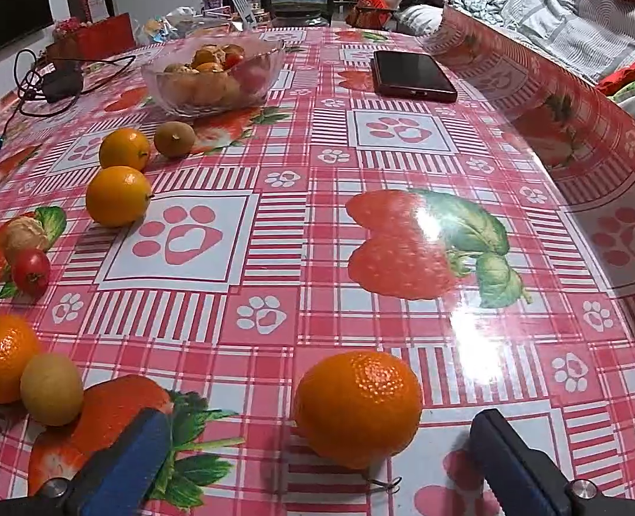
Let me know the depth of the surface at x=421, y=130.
0.253 metres from the camera.
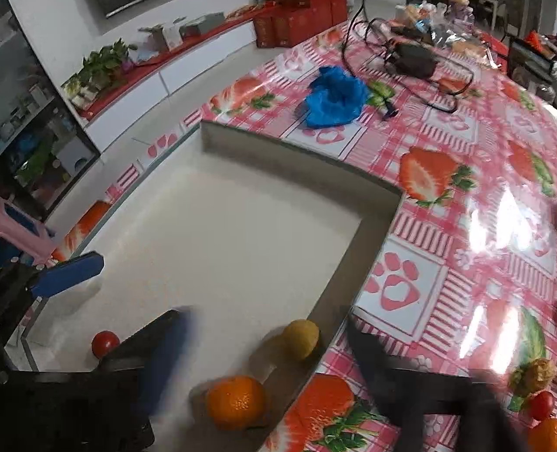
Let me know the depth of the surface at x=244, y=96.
0.314 metres from the camera.
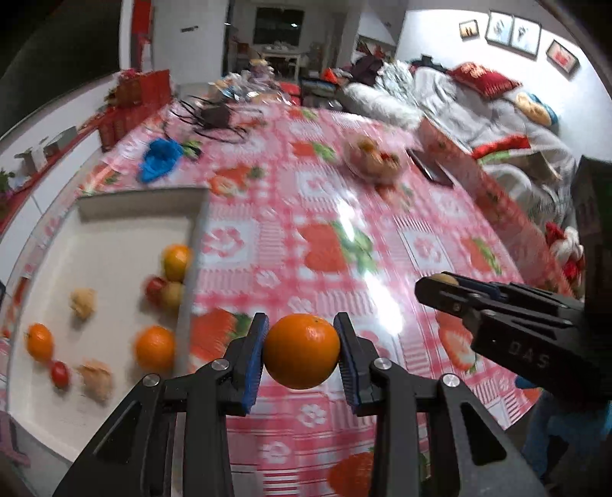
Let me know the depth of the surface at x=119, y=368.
0.133 metres from the camera.
